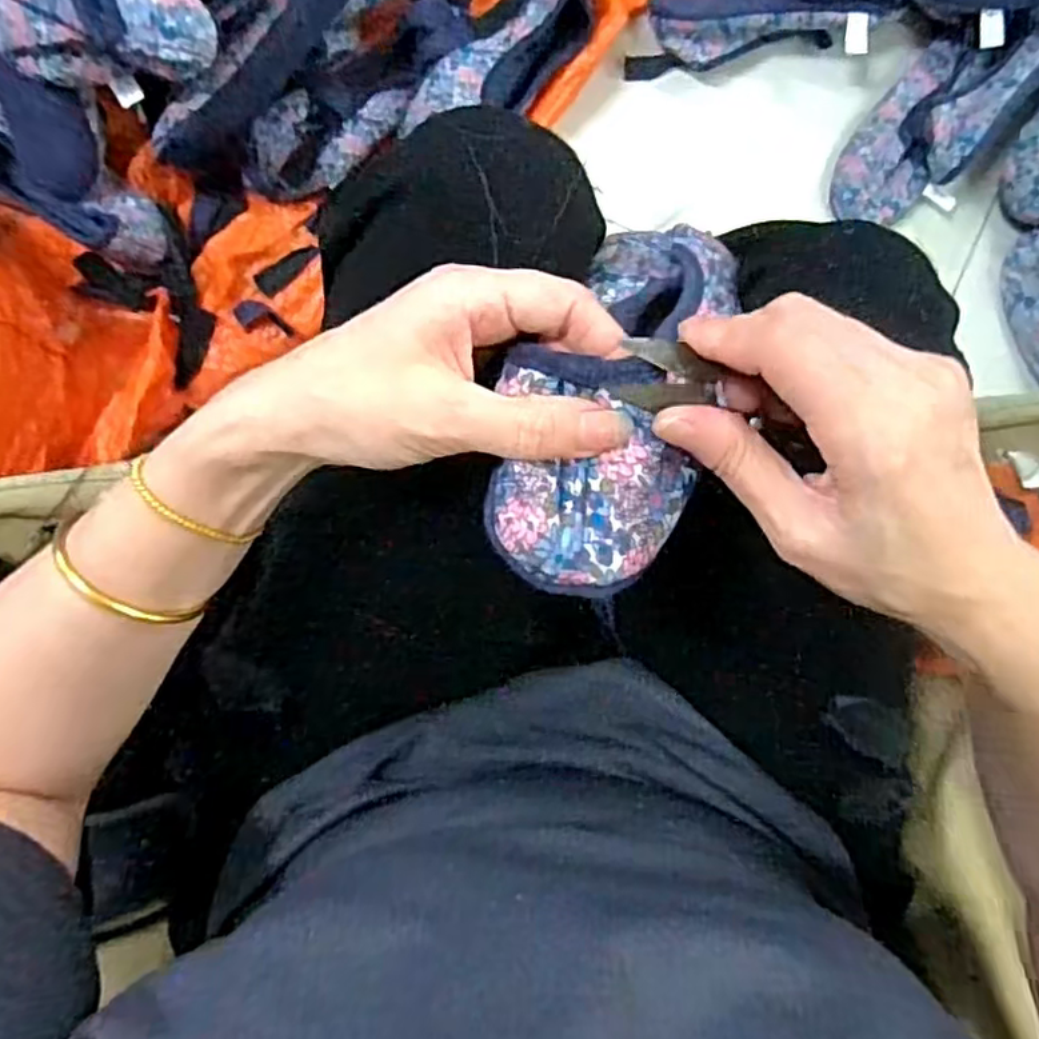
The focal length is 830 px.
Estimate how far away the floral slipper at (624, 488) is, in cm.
33.4
